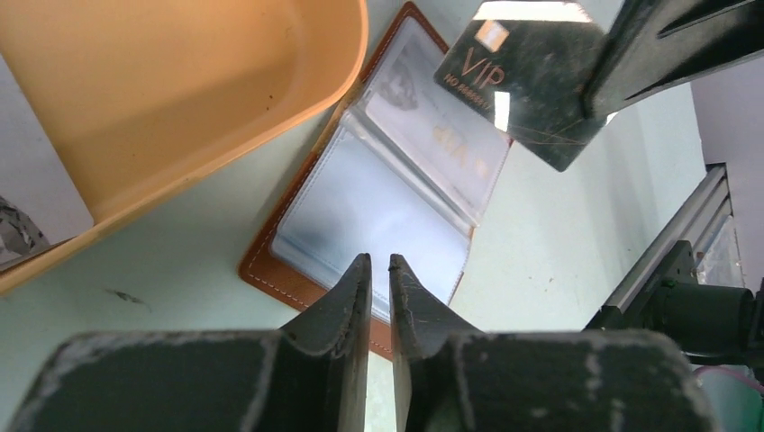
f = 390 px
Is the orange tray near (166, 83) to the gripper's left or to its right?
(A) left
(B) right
(A) left
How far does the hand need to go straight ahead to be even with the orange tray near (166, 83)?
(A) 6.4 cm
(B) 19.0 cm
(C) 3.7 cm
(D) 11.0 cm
(C) 3.7 cm
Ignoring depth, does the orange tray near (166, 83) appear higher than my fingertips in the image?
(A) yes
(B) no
(A) yes
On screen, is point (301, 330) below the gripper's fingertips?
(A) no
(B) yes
(B) yes
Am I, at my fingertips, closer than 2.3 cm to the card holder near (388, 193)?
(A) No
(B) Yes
(A) No
